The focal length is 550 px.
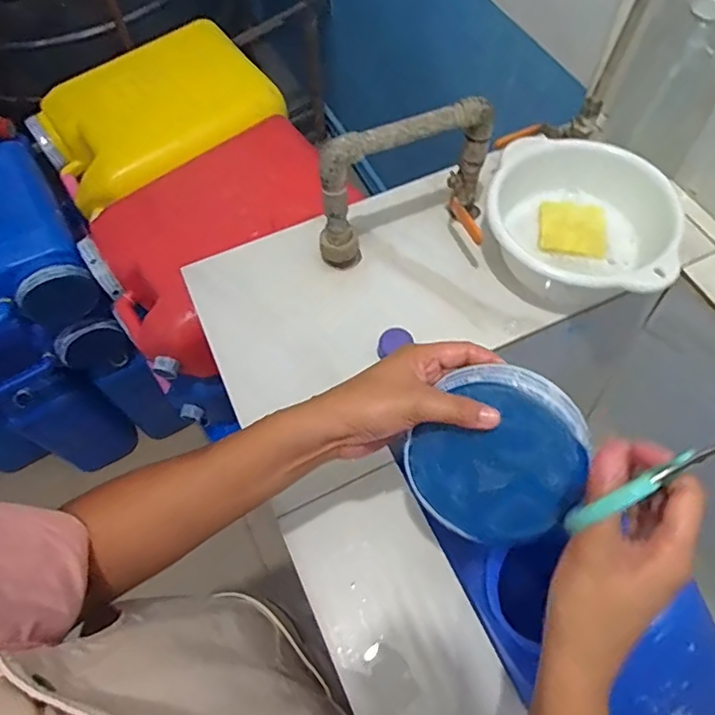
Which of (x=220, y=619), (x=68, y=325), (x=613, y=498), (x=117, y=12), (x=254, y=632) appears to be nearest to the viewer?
(x=613, y=498)

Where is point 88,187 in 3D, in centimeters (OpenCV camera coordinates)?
(-47.5, -30.0, 97.2)

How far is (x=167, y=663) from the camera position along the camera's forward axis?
0.311 m

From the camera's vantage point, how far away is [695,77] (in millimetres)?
555

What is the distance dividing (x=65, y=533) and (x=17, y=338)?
80.1cm

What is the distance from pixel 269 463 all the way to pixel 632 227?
521 millimetres

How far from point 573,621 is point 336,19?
5.731 ft

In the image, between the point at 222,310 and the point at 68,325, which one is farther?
the point at 68,325

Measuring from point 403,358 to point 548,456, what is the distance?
0.114 metres

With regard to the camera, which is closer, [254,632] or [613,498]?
[613,498]

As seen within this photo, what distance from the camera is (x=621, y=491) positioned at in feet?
0.902

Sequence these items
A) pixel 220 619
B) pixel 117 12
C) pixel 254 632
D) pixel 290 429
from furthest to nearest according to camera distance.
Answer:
pixel 117 12 → pixel 254 632 → pixel 220 619 → pixel 290 429

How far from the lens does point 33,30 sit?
1424 mm

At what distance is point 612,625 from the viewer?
28.0cm

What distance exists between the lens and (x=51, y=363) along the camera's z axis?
1.087 meters

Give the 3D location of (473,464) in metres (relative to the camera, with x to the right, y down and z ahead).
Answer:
(0.080, 0.074, 0.378)

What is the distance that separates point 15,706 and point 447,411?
10.32 inches

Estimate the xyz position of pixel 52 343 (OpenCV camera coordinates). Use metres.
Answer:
(-0.588, -0.026, 1.061)

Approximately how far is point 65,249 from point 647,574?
95.5 cm

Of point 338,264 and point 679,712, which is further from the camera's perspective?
point 338,264

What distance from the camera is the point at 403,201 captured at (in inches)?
28.51

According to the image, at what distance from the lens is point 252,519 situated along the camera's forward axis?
4.899 ft

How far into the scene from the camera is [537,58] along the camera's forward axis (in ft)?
3.265
